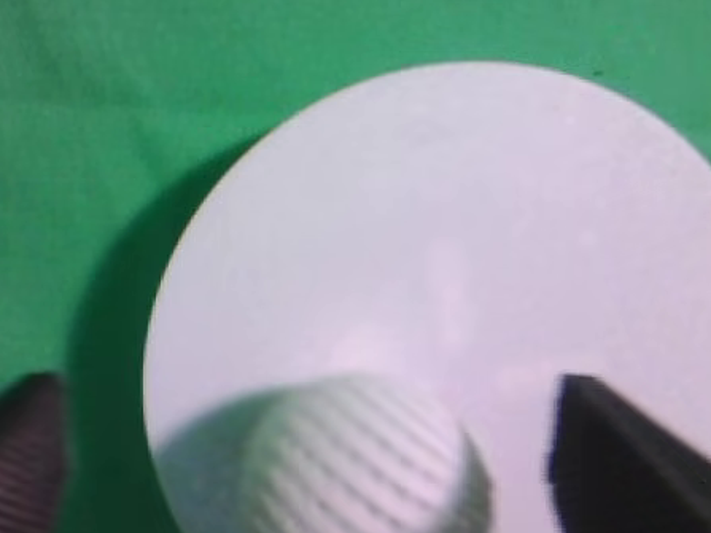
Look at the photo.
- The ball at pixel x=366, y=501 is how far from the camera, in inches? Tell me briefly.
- 4.1 inches or so.
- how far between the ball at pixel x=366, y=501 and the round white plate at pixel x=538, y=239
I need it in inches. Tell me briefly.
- Just about 2.7 inches.
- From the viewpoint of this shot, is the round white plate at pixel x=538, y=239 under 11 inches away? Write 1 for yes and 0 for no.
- 1
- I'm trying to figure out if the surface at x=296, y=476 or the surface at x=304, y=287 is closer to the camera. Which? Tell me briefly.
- Going with the surface at x=296, y=476.
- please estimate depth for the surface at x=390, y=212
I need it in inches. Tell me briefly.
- Roughly 6.0 inches from the viewpoint.
